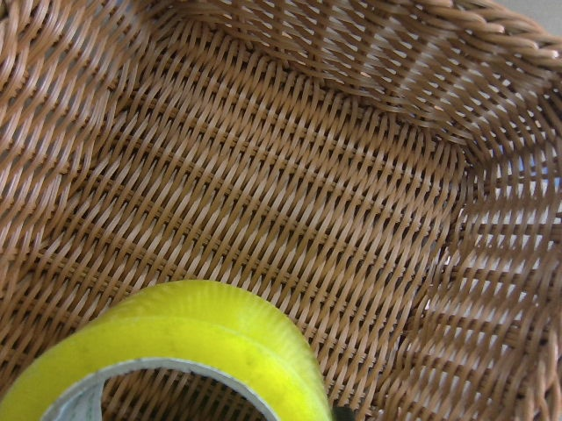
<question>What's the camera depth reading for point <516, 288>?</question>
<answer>It's about 16.9 cm away.</answer>
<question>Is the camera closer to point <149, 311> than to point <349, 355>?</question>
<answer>yes</answer>
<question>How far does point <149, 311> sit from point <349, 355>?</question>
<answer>They're about 11.4 cm apart.</answer>
